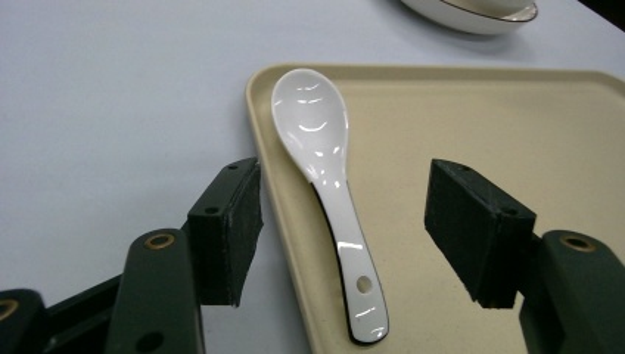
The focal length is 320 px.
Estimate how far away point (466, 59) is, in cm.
29.6
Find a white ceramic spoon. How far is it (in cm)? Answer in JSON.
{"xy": [308, 111], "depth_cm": 17.2}
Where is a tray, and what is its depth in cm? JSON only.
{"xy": [528, 124], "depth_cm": 24.3}
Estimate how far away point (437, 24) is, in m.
0.325
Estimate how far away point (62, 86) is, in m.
0.167
